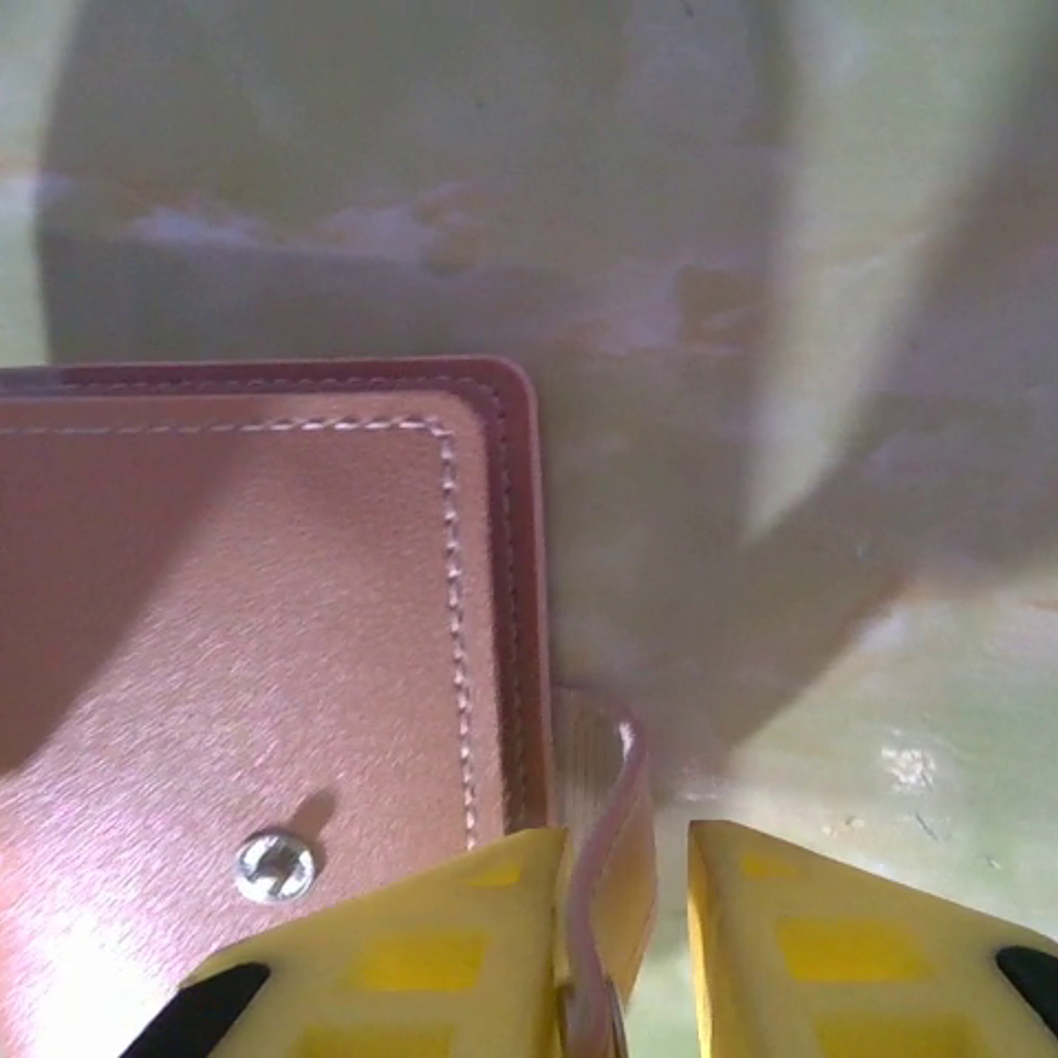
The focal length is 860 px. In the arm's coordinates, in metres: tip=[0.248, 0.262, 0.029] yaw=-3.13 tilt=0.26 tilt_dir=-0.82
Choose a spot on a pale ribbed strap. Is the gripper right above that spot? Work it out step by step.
Pale ribbed strap: pixel (616, 847)
Going straight down, the gripper lands at: (639, 832)
Offset right in the image ≈ -0.001 m
Offset up in the image ≈ 0.005 m
Image right, in the arm's axes = (cos(yaw), sin(yaw)) = (cos(-3.13), sin(-3.13)) = (-1.000, -0.012)
Image up, in the arm's axes = (-sin(yaw), cos(yaw)) = (0.012, -1.000)
Move = offset right × image right + offset up × image up = -0.001 × (-1.000, -0.012) + 0.005 × (0.012, -1.000) = (0.001, -0.005) m
Target = tip + move = (0.248, 0.262) + (0.001, -0.005) = (0.249, 0.257) m
Length of the move = √(0.001² + (-0.005)²) = 0.005 m
Lined up (within 0.02 m)? 0.005 < 0.02, so yes
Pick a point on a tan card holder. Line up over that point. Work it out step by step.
Tan card holder: pixel (223, 605)
Going straight down, the gripper lands at: (639, 832)
Offset right in the image ≈ -0.041 m
Offset up in the image ≈ 0.030 m
Image right, in the arm's axes = (cos(yaw), sin(yaw)) = (cos(-3.13), sin(-3.13)) = (-1.000, -0.012)
Image up, in the arm's axes = (-sin(yaw), cos(yaw)) = (0.012, -1.000)
Move = offset right × image right + offset up × image up = -0.041 × (-1.000, -0.012) + 0.030 × (0.012, -1.000) = (0.041, -0.030) m
Target = tip + move = (0.248, 0.262) + (0.041, -0.030) = (0.289, 0.232) m
Length of the move = √(0.041² + (-0.030)²) = 0.051 m
Lined up to begin with (within 0.02 m)? 0.051 ≥ 0.02, so no
